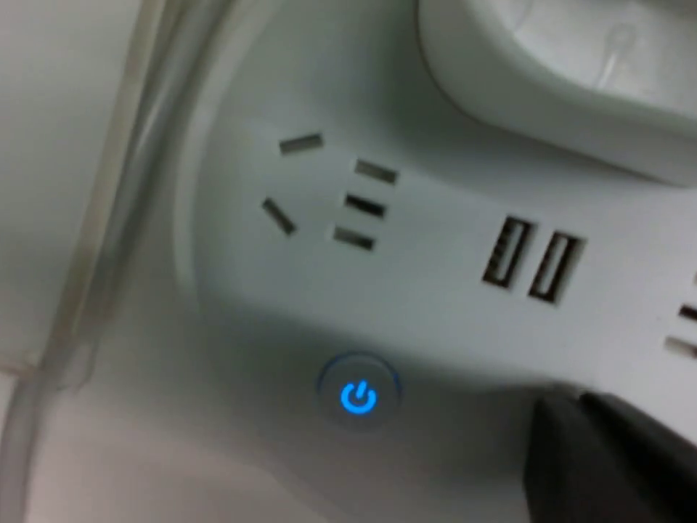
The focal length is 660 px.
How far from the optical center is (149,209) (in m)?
0.149

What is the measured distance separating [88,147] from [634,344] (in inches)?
4.01

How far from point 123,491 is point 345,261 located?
0.093 m

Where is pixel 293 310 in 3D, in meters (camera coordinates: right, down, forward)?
(-0.010, 0.009, 0.123)

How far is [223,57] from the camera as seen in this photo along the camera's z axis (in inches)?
4.63

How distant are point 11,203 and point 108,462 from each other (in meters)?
0.078

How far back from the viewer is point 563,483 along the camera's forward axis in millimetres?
87

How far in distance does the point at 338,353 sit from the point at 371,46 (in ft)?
0.181

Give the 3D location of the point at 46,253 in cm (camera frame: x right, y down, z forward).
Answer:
(-5.3, -0.1, 11.6)

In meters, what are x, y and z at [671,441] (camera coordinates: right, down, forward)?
(0.046, 0.025, 0.094)

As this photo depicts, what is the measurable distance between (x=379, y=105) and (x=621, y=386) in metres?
0.067

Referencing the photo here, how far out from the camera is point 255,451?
16.1cm

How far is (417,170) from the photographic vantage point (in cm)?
11.6

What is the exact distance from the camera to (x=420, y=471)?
12.9 cm

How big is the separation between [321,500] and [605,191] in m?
0.082

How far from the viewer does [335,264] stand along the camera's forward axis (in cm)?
12.0

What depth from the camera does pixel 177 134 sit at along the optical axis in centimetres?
13.0

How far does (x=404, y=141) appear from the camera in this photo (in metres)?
0.115
